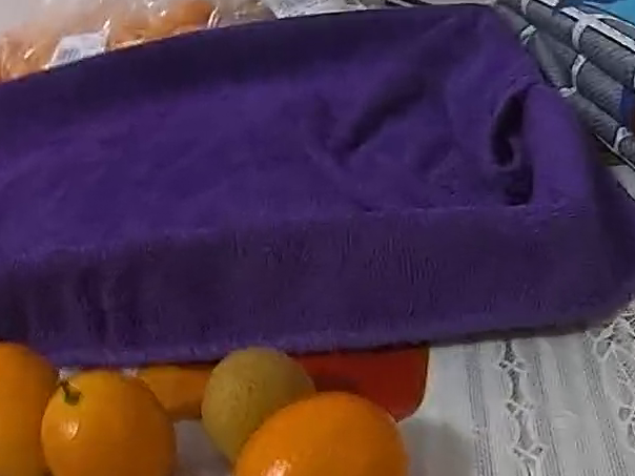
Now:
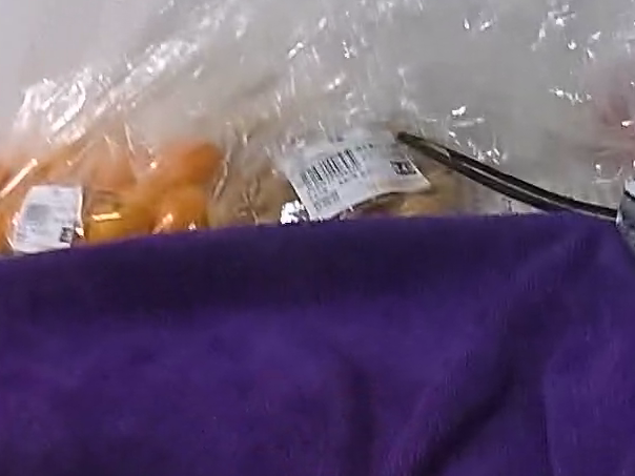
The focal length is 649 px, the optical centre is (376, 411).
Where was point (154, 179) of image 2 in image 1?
[164, 21]
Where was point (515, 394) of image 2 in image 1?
[424, 90]
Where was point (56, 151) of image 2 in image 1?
[81, 14]
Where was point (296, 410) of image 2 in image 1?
[280, 114]
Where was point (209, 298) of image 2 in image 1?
[215, 73]
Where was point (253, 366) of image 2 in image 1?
[248, 102]
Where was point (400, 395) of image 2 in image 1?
[349, 99]
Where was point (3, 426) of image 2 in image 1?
[60, 159]
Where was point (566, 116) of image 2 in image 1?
out of view
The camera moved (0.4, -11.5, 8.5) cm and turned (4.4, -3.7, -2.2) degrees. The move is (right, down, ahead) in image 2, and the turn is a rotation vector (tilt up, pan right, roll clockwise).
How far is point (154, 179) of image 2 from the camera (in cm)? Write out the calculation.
Same point in image 1: (164, 21)
Lens distortion: too large to triangulate
Depth ≈ 28.1 cm
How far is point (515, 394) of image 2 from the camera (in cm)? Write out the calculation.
Same point in image 1: (424, 90)
Lens distortion: too large to triangulate
Depth ≈ 18.2 cm
